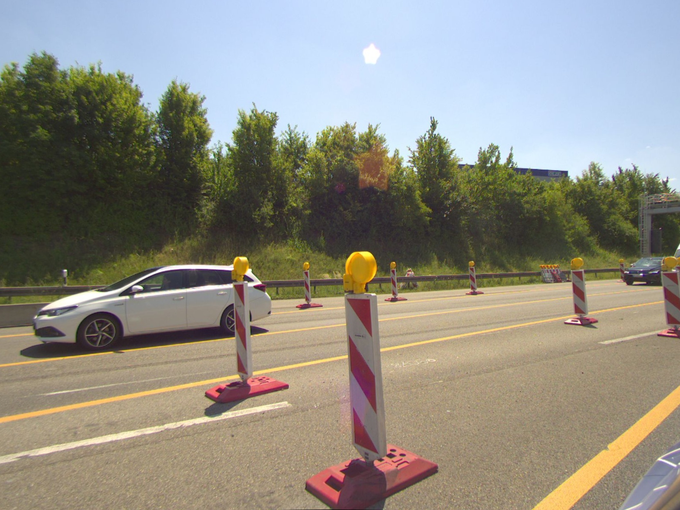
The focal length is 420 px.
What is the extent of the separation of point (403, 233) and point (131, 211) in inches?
728

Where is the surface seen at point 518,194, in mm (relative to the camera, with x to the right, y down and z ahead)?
(17357, -5639, 41353)

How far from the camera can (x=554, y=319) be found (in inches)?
423

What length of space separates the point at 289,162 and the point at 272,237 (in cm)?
672

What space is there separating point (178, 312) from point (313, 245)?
18.8 metres

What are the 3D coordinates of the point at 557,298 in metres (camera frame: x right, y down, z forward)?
(8.43, 1.61, 16.55)

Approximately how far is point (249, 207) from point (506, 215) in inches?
942

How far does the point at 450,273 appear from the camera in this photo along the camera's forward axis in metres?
24.9

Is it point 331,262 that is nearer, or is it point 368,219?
point 331,262

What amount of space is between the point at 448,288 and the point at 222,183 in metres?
14.5

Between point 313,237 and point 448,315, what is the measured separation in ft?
56.5

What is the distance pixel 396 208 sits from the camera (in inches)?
1242

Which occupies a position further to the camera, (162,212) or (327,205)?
(327,205)

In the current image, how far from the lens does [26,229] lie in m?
19.8

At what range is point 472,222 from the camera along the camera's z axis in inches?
1431

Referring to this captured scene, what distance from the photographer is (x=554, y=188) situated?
168ft

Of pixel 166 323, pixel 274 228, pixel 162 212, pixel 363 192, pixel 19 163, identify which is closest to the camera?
pixel 166 323

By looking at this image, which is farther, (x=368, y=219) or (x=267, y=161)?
(x=368, y=219)

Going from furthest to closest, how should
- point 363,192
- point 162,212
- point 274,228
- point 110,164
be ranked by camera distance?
point 363,192, point 274,228, point 162,212, point 110,164

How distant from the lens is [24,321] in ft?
34.8

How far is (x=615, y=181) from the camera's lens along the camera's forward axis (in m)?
55.6

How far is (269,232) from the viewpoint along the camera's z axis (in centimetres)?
2707

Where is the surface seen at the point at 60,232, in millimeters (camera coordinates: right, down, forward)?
(-13935, -1080, 20804)
